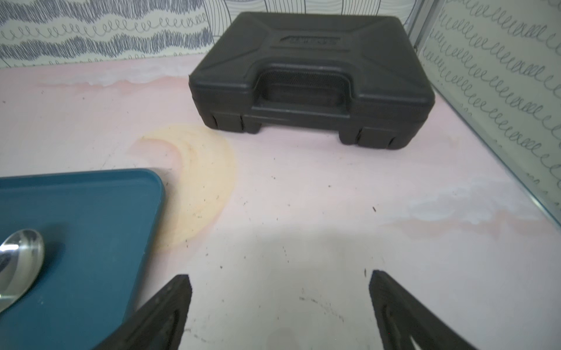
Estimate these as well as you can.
Operator question: is the blue tray @ 94,212 on the right of the gripper? Write 1 for yes and 0 for no. -> 0
What's the approach distance from the fingertips to the blue tray @ 94,212, in cm? A rough figure will do. Spell it out. -> eight centimetres
